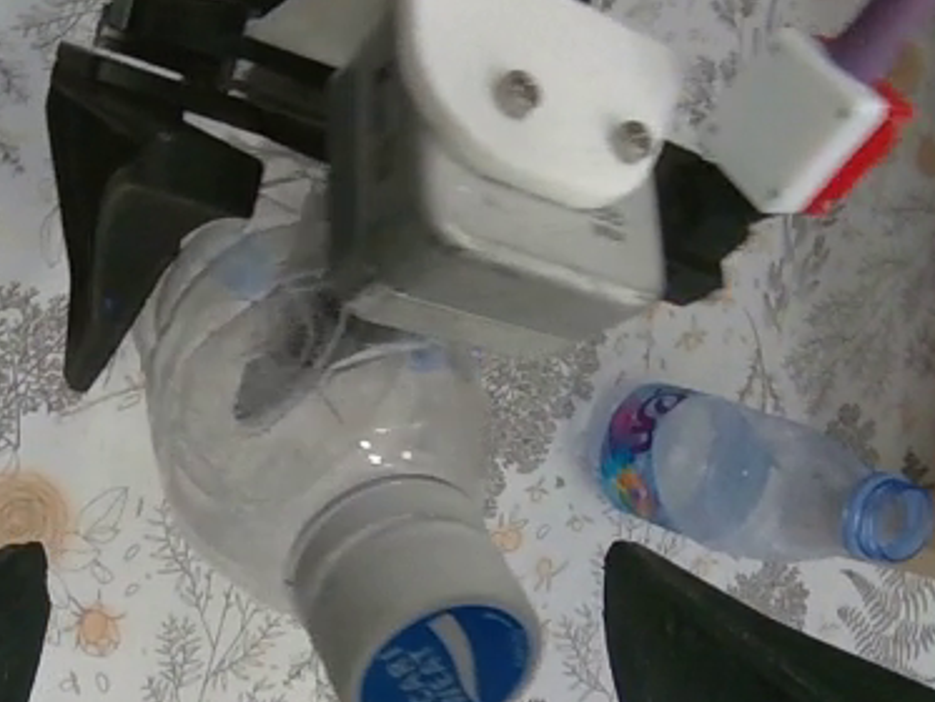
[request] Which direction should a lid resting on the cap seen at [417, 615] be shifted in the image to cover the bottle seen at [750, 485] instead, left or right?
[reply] Right
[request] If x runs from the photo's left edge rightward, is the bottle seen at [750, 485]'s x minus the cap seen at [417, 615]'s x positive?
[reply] Yes
